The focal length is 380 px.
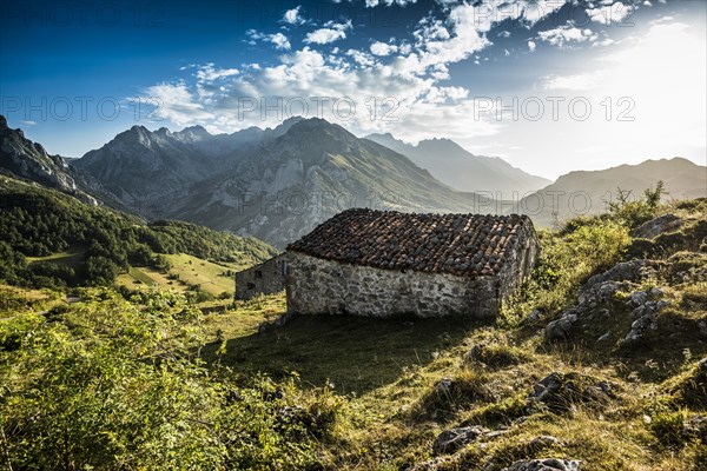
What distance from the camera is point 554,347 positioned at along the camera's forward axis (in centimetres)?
966

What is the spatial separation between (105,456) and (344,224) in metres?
16.9

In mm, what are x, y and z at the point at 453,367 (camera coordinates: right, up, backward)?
(2626, -3496, -9914)

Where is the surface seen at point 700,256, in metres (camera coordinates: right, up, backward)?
(11.57, -0.69, -12.53)

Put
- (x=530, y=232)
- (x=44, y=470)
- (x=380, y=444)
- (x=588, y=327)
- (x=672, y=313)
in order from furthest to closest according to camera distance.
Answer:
(x=530, y=232) → (x=588, y=327) → (x=672, y=313) → (x=380, y=444) → (x=44, y=470)

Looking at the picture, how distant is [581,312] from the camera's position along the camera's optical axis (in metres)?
10.9

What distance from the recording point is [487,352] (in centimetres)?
931

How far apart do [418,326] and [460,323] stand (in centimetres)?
157

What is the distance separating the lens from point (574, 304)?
12109 mm

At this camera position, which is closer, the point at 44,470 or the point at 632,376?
the point at 44,470

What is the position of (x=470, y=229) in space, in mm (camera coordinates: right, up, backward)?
(5658, 313, -18141)

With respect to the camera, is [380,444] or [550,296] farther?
[550,296]

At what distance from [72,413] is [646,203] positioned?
27.6 metres

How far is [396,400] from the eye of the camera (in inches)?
336

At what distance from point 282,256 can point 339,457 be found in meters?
29.2

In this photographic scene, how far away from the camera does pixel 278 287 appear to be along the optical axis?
36094 millimetres

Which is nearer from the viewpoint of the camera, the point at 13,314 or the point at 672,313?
the point at 13,314

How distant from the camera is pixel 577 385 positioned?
6.26m

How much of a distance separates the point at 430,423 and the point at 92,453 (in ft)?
17.3

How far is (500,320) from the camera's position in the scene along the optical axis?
1330 cm

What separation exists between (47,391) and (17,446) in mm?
598

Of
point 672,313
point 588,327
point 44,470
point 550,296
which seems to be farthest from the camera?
point 550,296

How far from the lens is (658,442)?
4504 millimetres
